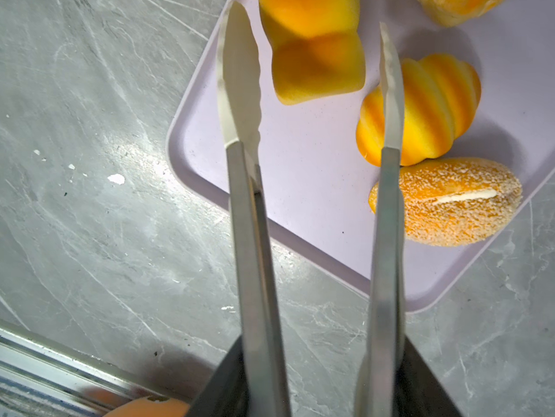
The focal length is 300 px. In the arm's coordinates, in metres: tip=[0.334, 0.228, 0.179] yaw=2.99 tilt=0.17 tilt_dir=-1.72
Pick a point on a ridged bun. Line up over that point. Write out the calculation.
Ridged bun: pixel (432, 107)
Where the gripper would land: (316, 183)
Offset right in the picture: about 0.072 m
Offset up in the picture: about 0.062 m
Picture right, in the arm's axes = (cos(yaw), sin(yaw)) = (cos(2.99), sin(2.99)) = (-0.989, 0.151)
Picture up, in the arm's axes = (-sin(yaw), cos(yaw)) = (-0.151, -0.989)
Move = offset right * picture right + offset up * picture up = 0.072 * (-0.989, 0.151) + 0.062 * (-0.151, -0.989) = (-0.081, -0.050) m
Goal = tip + move = (0.334, 0.228) + (-0.081, -0.050) = (0.253, 0.178) m
Length of the move = sqrt((-0.081)^2 + (-0.050)^2) = 0.095 m
Lined up before the move (within 0.02 m)? 0.095 >= 0.02, so no
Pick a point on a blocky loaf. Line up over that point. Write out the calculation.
Blocky loaf: pixel (313, 28)
Where the gripper would land: (316, 183)
Offset right in the picture: about -0.001 m
Offset up in the picture: about 0.100 m
Picture right, in the arm's axes = (cos(yaw), sin(yaw)) = (cos(2.99), sin(2.99)) = (-0.989, 0.151)
Picture up, in the arm's axes = (-sin(yaw), cos(yaw)) = (-0.151, -0.989)
Move = offset right * picture right + offset up * picture up = -0.001 * (-0.989, 0.151) + 0.100 * (-0.151, -0.989) = (-0.014, -0.099) m
Goal = tip + move = (0.334, 0.228) + (-0.014, -0.099) = (0.320, 0.129) m
Length of the move = sqrt((-0.014)^2 + (-0.099)^2) = 0.100 m
Lined up before the move (within 0.02 m)? 0.100 >= 0.02, so no
